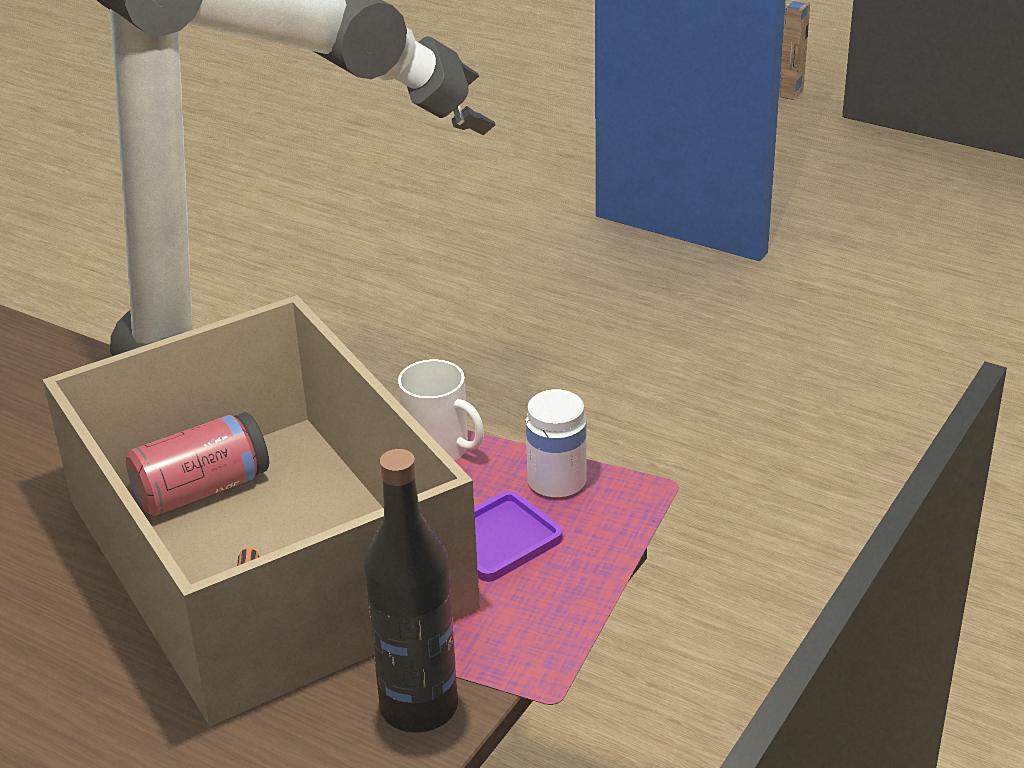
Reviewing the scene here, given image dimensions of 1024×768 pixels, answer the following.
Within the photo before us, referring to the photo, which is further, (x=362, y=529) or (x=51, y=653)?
(x=51, y=653)

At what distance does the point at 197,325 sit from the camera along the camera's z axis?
356.4 cm

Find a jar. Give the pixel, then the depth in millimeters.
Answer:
[197,463], 1822 millimeters

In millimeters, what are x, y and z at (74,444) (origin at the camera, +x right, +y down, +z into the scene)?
(-456, 63, 1737)

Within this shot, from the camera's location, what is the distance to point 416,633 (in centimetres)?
150.9

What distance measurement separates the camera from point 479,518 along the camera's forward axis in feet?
6.00

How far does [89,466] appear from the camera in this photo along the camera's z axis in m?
1.70

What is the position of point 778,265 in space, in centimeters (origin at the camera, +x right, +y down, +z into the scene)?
(59.1, -26.3, 369.1)

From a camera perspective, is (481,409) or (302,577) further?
(481,409)

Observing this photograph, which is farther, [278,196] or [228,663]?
[278,196]

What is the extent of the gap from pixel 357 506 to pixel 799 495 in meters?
1.39

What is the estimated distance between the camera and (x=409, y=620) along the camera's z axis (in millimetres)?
1499

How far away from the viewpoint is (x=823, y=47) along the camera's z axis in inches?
181.28

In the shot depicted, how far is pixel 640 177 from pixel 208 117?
1.27m

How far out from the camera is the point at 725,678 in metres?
2.68

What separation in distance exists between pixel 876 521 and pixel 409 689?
1.61m

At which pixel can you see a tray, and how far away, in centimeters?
(511, 534), 180.6 centimeters

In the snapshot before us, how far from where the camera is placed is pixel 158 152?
1766 mm

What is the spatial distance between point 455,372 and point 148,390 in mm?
345
